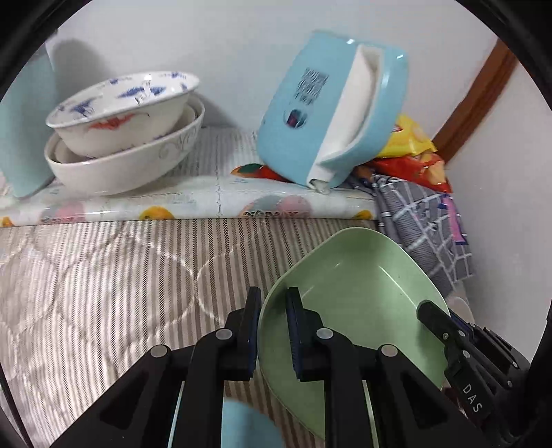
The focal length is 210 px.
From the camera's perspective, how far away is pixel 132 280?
15.8 cm

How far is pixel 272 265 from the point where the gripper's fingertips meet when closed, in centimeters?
7.9

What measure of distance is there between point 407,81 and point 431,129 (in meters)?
0.430

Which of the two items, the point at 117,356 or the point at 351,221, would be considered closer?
the point at 117,356

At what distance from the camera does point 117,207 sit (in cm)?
16.6

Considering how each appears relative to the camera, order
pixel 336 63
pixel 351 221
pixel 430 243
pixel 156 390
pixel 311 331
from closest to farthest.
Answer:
pixel 156 390
pixel 311 331
pixel 336 63
pixel 430 243
pixel 351 221

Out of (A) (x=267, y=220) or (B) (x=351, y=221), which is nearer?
(A) (x=267, y=220)

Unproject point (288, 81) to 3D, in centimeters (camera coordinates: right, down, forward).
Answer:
(1.8, -18.2, 19.3)

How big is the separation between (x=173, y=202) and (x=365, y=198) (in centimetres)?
23.4

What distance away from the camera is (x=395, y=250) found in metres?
0.150

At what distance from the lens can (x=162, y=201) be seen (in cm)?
18.1

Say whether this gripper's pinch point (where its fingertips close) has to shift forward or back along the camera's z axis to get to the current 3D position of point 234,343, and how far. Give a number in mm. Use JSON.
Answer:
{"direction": "back", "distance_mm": 56}

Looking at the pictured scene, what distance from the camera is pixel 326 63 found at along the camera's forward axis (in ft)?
0.508

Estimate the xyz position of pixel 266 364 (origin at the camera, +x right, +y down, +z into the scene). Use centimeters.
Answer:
(-0.3, 6.5, 9.6)

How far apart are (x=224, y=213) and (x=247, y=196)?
0.029 meters

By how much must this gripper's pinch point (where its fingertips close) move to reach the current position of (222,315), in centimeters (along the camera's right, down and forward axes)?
(-4.3, 3.0, 4.0)

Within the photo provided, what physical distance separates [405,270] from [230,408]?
0.168m

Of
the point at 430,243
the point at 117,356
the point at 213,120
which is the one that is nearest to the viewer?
the point at 117,356

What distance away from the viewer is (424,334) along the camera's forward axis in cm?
13.2

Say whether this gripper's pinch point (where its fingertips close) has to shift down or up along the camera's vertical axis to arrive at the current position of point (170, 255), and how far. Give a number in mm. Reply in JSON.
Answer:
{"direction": "up", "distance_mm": 20}

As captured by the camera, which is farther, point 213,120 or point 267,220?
point 213,120

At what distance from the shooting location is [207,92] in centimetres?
25.6

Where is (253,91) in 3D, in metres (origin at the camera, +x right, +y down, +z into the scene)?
(-0.030, -0.234, 0.272)

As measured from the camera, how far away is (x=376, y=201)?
0.260m

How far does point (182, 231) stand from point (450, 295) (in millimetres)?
326

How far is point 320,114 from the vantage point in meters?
0.189

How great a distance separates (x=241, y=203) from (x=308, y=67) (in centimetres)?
16.8
